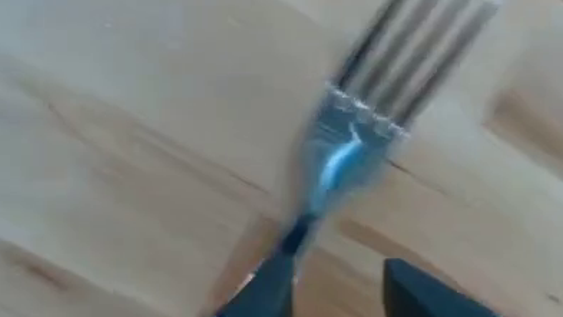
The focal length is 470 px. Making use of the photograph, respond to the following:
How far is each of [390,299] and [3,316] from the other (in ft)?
0.337

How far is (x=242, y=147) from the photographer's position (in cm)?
12.8

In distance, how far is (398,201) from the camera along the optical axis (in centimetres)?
13.3

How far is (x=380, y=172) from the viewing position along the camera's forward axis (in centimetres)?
13.2

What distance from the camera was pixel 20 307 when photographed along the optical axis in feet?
0.409

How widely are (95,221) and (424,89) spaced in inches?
3.83

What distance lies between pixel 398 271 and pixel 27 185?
9.6 cm

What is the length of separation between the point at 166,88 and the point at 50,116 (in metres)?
0.030

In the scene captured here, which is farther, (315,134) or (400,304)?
(315,134)

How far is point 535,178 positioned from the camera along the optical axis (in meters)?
0.136

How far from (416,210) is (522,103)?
44mm

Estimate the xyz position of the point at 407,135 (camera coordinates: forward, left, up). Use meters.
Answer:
(0.132, -0.036, 0.006)

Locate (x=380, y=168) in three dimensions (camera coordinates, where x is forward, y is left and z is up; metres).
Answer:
(0.132, -0.028, -0.003)

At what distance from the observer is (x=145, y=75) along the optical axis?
0.125 m

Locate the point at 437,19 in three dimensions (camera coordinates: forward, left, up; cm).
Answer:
(13.1, -4.4, 3.9)

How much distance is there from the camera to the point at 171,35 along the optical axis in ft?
0.410

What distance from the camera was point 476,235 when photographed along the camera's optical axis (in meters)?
0.135

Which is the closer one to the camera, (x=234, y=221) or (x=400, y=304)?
(x=400, y=304)

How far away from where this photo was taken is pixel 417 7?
13.0cm

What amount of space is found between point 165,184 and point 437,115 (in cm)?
7.8

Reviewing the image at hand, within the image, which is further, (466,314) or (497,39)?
(497,39)
